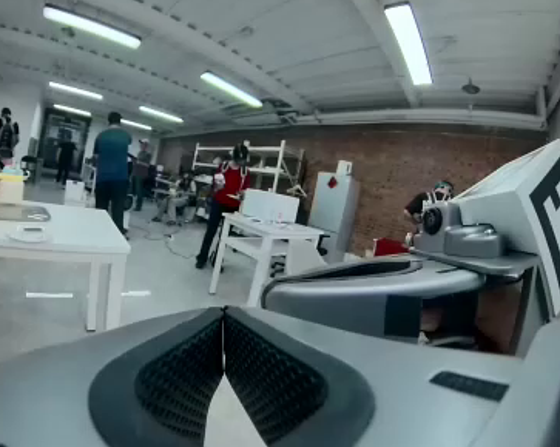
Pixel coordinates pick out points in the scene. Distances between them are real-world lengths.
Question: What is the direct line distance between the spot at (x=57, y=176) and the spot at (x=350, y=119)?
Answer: Taking depth into account, the spot at (x=57, y=176) and the spot at (x=350, y=119) are 6.19 m apart.

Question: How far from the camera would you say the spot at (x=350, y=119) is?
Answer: The distance from the camera to the spot at (x=350, y=119) is 3.67 m.

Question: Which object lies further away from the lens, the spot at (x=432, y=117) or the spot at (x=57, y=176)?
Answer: Of the pair the spot at (x=432, y=117) and the spot at (x=57, y=176), the one farther out is the spot at (x=57, y=176).

